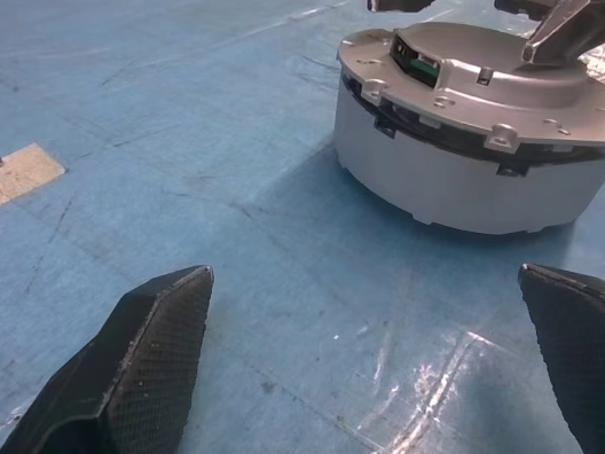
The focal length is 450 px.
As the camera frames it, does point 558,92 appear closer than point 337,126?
Yes

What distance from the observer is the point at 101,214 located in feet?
0.479

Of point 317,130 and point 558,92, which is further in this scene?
point 317,130

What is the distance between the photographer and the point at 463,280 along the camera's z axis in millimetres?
134

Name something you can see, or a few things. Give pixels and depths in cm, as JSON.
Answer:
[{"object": "housing", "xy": [464, 170], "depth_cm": 12.1}]

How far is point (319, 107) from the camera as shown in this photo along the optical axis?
0.677ft

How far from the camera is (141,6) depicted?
296mm

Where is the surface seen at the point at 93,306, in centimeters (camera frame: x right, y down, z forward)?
(-5.5, 2.1, 12.0)

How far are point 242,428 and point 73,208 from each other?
9.3 centimetres

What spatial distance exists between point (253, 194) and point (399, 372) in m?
0.078

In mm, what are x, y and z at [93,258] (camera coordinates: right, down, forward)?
(-60, 9, 132)

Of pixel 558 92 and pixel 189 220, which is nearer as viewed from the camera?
pixel 558 92

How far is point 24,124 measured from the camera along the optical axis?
0.601 ft

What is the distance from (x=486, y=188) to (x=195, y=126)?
11.9cm

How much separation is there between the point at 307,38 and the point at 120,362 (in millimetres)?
243

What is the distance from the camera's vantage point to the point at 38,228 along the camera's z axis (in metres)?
0.140

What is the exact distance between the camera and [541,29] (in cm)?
11.5

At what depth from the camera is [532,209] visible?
0.128 m
